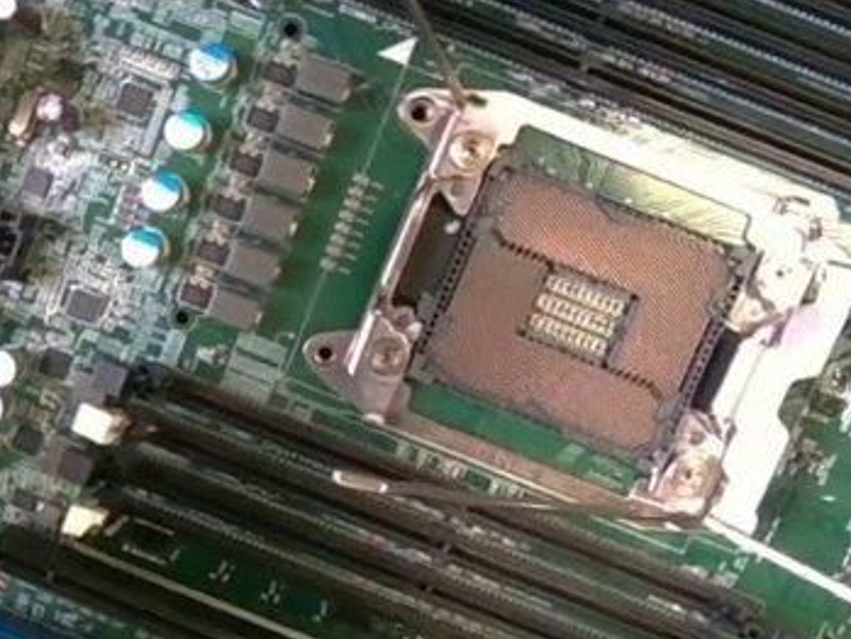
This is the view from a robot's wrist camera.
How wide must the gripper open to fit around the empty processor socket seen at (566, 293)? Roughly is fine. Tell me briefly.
The width across the empty processor socket seen at (566, 293) works out to 6cm.
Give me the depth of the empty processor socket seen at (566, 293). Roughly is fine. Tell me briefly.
Along the camera's viewing axis, the empty processor socket seen at (566, 293) is 21cm out.
